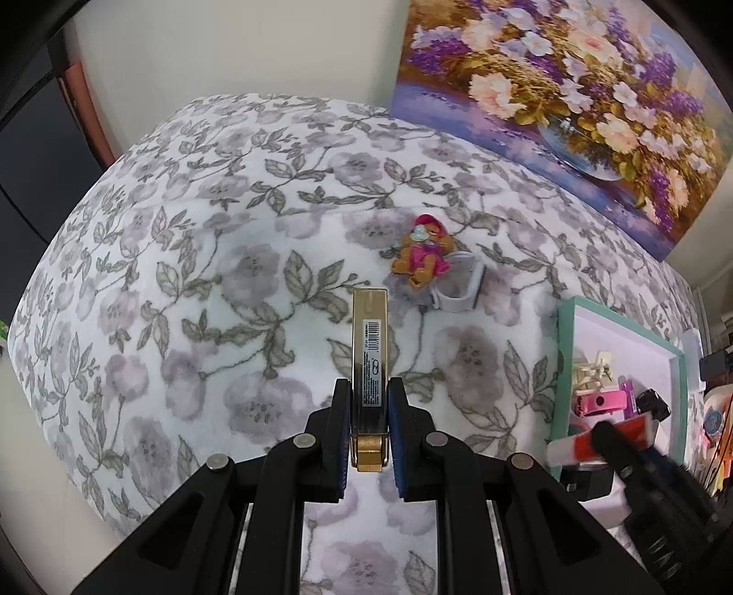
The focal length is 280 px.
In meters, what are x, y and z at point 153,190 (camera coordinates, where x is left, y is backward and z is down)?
(0.309, -0.295, -0.182)

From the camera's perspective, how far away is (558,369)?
222 millimetres

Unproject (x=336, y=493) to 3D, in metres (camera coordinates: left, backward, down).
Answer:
(0.007, -0.063, 0.047)

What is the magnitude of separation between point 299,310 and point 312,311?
0.011 m

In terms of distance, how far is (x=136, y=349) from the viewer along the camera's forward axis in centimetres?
20.7

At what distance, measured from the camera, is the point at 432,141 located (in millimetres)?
353

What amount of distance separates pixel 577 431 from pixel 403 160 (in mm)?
375

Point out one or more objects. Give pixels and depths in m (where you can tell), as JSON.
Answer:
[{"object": "slim gold case", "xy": [369, 347], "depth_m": 0.119}, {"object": "flower painting", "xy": [573, 86]}, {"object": "white smartwatch", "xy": [461, 286], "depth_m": 0.233}, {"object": "floral-covered worktop", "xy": [183, 283], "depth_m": 0.238}]

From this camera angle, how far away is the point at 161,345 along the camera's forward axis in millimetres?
211

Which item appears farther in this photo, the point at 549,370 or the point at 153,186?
the point at 153,186

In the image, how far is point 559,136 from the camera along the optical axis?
0.285 metres

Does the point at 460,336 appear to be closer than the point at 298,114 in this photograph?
Yes

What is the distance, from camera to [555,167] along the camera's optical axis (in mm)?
326

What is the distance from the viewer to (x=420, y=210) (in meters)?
0.272

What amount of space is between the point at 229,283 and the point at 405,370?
176 mm

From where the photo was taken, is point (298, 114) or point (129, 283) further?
point (298, 114)

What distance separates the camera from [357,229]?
0.878 ft

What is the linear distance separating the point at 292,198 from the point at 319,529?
0.320 metres
